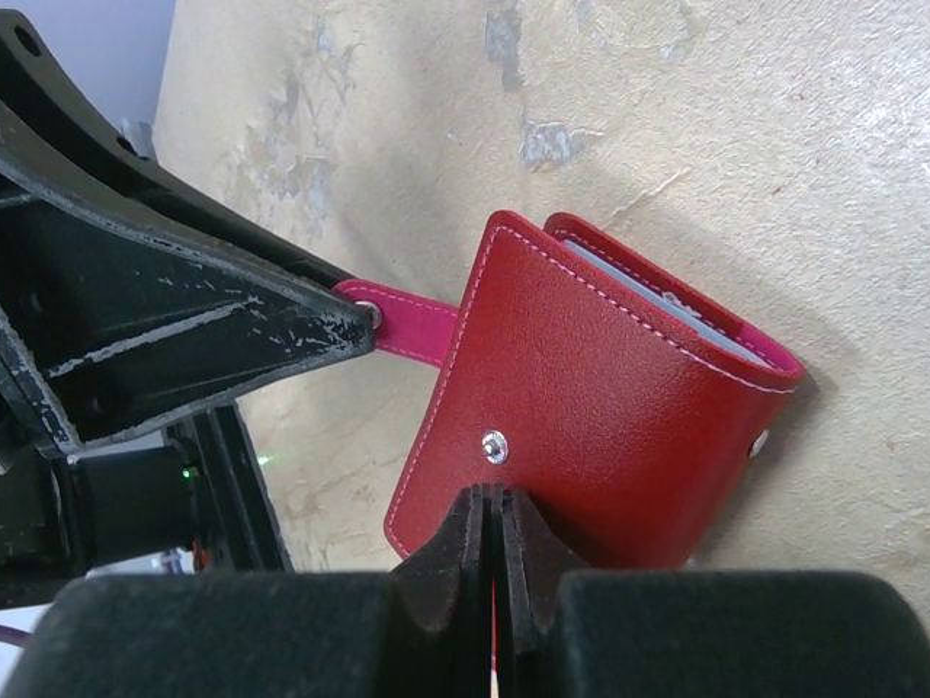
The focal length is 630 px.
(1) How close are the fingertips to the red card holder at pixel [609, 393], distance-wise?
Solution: The straight-line distance between the gripper tips and the red card holder is 0.035 m.
